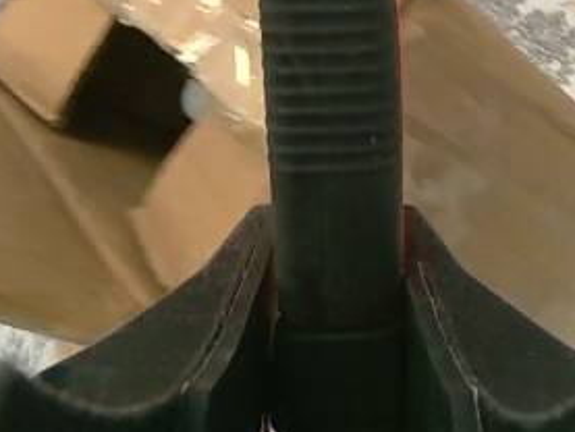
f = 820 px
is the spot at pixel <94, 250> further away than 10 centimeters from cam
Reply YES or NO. YES
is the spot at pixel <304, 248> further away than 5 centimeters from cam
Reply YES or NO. YES
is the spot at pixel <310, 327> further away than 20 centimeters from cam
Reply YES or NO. NO
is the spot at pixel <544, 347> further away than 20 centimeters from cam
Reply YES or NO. NO
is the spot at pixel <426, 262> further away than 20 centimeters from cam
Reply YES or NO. NO
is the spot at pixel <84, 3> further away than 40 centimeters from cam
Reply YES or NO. NO
